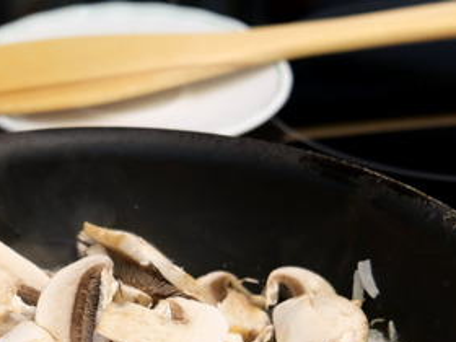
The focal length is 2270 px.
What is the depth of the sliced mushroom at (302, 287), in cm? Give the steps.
Opposite edges: (264, 300), (332, 286)
Physical size ≈ 2.6 cm
Apparent size = √((332 - 264)² + (300 - 286)²) = 69 px
Depth = focal length · physical size / apparent size = 2270 · 2.6 / 69 = 85.5 cm
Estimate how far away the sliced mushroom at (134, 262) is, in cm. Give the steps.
Opposite edges: (88, 223), (191, 299)
Physical size ≈ 4.7 cm
Apparent size = √((191 - 88)² + (299 - 223)²) = 128 px
Depth = focal length · physical size / apparent size = 2270 · 4.7 / 128 = 83.4 cm
